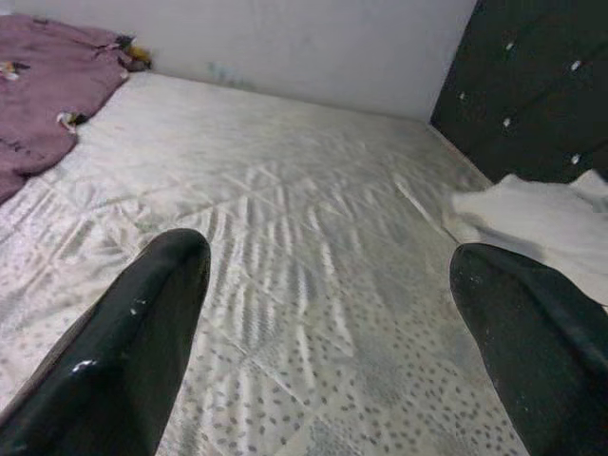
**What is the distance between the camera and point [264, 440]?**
Roughly 40.3cm.

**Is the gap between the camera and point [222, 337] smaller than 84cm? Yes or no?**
Yes.

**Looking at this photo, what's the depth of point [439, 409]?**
Roughly 47.9cm.

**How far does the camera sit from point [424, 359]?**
Roughly 54.2cm.

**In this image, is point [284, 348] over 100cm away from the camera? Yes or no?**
No.

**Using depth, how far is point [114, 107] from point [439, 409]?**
Roughly 101.8cm.

